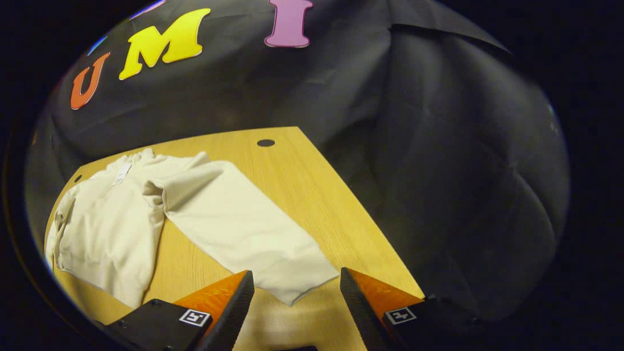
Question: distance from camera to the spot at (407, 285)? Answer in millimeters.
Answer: approx. 191 mm

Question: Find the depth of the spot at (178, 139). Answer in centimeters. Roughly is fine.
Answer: approx. 56 cm

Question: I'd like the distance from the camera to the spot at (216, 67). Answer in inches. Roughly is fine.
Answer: approx. 18 in

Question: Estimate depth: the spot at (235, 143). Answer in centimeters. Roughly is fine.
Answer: approx. 52 cm

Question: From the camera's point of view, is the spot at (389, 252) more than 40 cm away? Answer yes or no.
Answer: no

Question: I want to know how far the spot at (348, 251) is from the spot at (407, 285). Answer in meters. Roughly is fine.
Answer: approx. 0.11 m

